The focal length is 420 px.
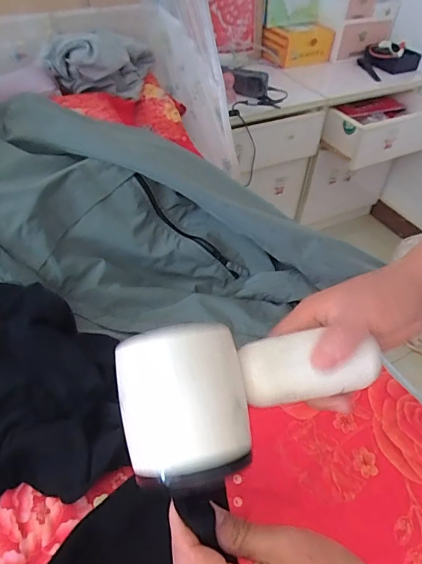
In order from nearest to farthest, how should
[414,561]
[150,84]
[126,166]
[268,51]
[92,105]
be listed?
[414,561] → [126,166] → [92,105] → [150,84] → [268,51]

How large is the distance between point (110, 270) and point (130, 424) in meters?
0.392

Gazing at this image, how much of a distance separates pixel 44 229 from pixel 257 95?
2.678ft

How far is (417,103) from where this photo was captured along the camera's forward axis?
1363mm

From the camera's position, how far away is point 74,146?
0.579 meters

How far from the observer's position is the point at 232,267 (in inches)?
24.44

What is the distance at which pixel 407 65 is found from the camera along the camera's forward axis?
1372 mm

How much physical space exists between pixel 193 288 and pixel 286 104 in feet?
2.464

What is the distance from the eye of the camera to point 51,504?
42.2 cm

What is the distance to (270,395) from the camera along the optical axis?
241 millimetres

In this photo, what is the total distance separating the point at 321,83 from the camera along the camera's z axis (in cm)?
135.8

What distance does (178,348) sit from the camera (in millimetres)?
214

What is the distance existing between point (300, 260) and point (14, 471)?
42.3cm

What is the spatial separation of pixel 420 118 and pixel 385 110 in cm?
12.3

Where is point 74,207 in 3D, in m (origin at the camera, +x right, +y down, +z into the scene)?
(-0.180, -0.098, 0.555)

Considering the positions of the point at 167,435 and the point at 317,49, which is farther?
the point at 317,49

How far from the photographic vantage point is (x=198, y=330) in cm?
22.0

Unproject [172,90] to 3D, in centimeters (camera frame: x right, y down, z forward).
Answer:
(-8.7, -43.3, 95.5)

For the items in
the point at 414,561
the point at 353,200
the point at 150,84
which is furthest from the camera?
the point at 353,200

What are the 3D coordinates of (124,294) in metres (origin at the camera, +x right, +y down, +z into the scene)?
(-0.120, 0.017, 0.581)

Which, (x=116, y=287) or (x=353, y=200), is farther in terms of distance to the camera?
(x=353, y=200)

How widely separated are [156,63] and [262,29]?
674mm

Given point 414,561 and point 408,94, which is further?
point 408,94
